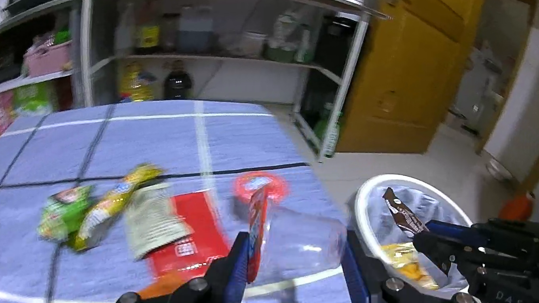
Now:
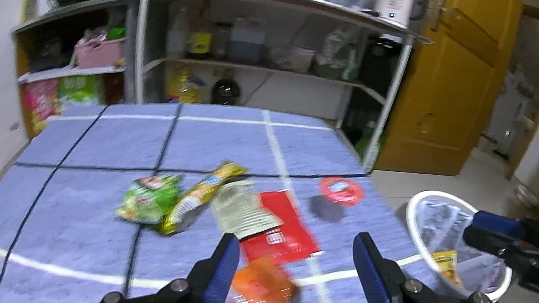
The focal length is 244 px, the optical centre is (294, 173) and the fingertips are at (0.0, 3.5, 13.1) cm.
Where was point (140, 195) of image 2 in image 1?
[53, 212]
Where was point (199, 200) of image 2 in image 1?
[107, 211]
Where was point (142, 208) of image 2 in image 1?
[53, 225]
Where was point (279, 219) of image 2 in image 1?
[189, 227]
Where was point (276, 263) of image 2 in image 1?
[185, 278]
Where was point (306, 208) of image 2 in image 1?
[227, 210]
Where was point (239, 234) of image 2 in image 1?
[146, 247]
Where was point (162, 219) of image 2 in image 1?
[70, 236]
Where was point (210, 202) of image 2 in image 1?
[122, 212]
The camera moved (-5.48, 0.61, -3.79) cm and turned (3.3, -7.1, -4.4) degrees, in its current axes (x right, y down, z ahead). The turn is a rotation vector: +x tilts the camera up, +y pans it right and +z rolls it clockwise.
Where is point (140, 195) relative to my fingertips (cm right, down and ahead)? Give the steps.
Match in image 1: (53, 212)
Lens distortion: too large to triangulate
Depth by eye: about 19.4 cm
Right of the camera: about -14.4 cm
Down from the camera: about 2.0 cm
From the fingertips = (right, down, depth) - fingertips = (-14.4, 2.0, 19.4) - (0.0, 3.5, 13.1) = (-14.4, -1.5, 6.3) cm
Is that point where the fingertips would close? no
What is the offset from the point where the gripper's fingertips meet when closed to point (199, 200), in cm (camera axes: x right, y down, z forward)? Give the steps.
Match in image 1: (107, 211)
Lens distortion: too large to triangulate
Depth by eye: about 22.4 cm
Right of the camera: about -9.3 cm
Down from the camera: about 2.6 cm
From the fingertips = (right, down, depth) - fingertips = (-9.3, 2.6, 22.4) - (0.0, 3.5, 13.1) = (-9.3, -0.9, 9.3) cm
Is that point where the fingertips would close? no
